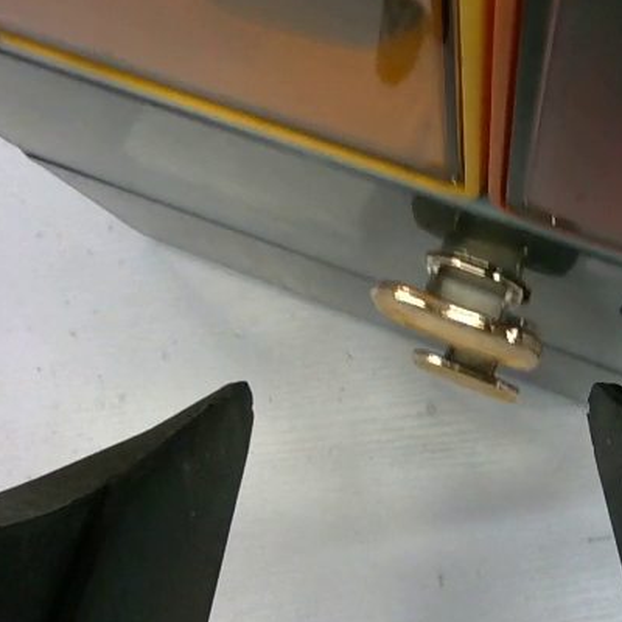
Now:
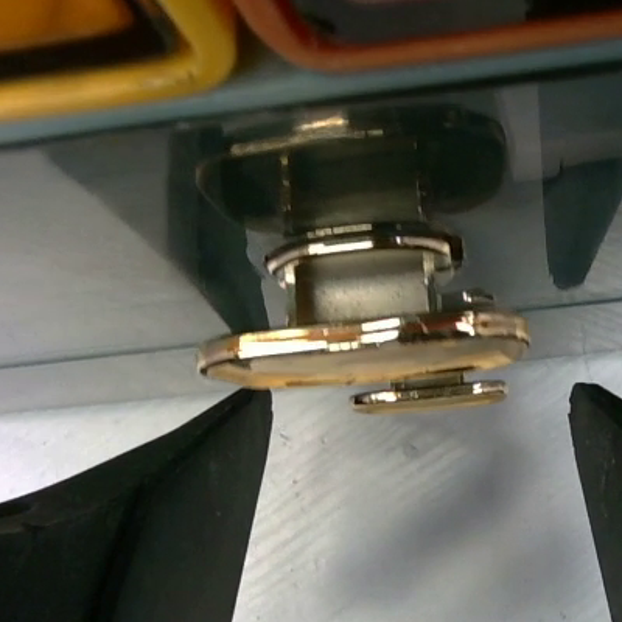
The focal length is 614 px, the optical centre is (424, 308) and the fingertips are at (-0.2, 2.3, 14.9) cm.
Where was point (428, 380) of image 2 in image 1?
[473, 359]
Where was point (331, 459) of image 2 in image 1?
[374, 387]
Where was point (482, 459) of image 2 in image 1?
[478, 439]
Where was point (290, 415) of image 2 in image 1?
[362, 344]
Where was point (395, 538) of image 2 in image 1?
[392, 461]
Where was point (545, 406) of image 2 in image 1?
[539, 425]
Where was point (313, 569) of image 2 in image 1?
[325, 454]
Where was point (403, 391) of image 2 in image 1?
[450, 360]
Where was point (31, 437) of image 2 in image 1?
[180, 270]
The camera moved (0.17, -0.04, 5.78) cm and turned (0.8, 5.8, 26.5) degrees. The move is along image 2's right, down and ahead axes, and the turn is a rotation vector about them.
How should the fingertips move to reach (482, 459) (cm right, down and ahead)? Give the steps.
Same point in image 1: (478, 439)
Lens distortion: small
Corrected for the turn = (478, 439) rotated by (-0.8, -5.8, -26.5) degrees = (472, 423)
Disparity in y = 423 − 459 = -36 px
Pixels from centre = 423 − 308 = 115 px
Depth = (focal length × move down − pixels from centre × move ahead) ÷ disparity = (614 × (-0.04) − 115 × 5.78) ÷ (-36) = (-24.56 − 664.7) ÷ (-36) = -689.26 ÷ (-36) = 19.1 cm
Right of the camera = (x − centre x) × depth ÷ focal length = (482 − 424) × 19.1 ÷ 614 = 1.8 cm
Down from the camera = (y − centre y) × depth ÷ focal length = (459 − 308) × 19.1 ÷ 614 = 4.7 cm
From the fingertips = (right, down, depth) − fingertips = (1.8, 4.7, 19.1) − (-0.2, 2.3, 14.9) = (2.0, 2.4, 4.2) cm
Between the fingers? no
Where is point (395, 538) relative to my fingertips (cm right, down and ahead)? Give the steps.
Same point in image 1: (392, 461)
Lens distortion: small
Corrected for the turn = (392, 461) rotated by (-0.8, -5.8, -26.5) degrees = (406, 483)
Disparity in y = 483 − 538 = -55 px
Pixels from centre = 483 − 308 = 175 px
Depth = (focal length × move down − pixels from centre × move ahead) ÷ disparity = (614 × (-0.04) − 175 × 5.78) ÷ (-55) = (-24.56 − 1011.5) ÷ (-55) = -1036.06 ÷ (-55) = 18.8 cm
Right of the camera = (x − centre x) × depth ÷ focal length = (395 − 424) × 18.8 ÷ 614 = -0.9 cm
Down from the camera = (y − centre y) × depth ÷ focal length = (538 − 308) × 18.8 ÷ 614 = 7.0 cm
From the fingertips = (right, down, depth) − fingertips = (-0.9, 7.0, 18.8) − (-0.2, 2.3, 14.9) = (-0.7, 4.7, 3.9) cm
Between the fingers? no
